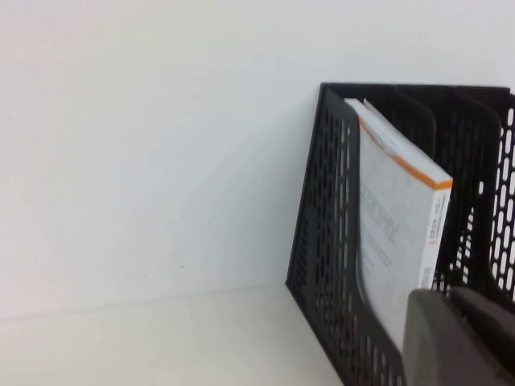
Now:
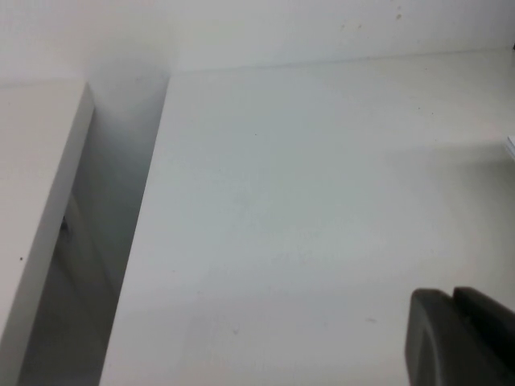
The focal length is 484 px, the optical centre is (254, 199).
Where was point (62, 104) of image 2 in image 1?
out of view
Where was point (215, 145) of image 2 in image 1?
out of view
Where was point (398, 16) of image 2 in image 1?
[177, 269]
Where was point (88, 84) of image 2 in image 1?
out of view
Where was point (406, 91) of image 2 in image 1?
[183, 352]
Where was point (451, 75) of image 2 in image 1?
[225, 326]
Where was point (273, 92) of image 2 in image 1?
[45, 362]
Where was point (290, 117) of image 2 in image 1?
out of view
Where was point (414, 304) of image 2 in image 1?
on the gripper
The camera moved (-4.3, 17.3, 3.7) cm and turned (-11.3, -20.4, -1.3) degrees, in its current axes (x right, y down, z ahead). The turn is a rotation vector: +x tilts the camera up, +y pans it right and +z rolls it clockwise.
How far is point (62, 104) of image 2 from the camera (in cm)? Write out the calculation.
In image 1: out of view, so can't triangulate
Depth by eye ≈ 53.2 cm
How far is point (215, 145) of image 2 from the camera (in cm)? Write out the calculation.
In image 1: out of view, so can't triangulate
Depth by eye ≈ 45.2 cm
